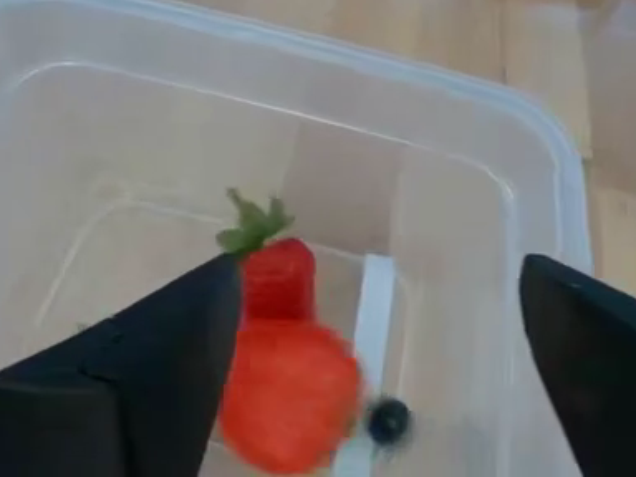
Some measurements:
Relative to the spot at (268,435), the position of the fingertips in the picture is higher.
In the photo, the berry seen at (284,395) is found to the left of the gripper.
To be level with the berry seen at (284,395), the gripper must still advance 1.6cm.
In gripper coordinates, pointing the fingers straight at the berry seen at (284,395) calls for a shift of 2.3cm left and 4.4cm down.
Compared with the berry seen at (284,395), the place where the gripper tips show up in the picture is higher.
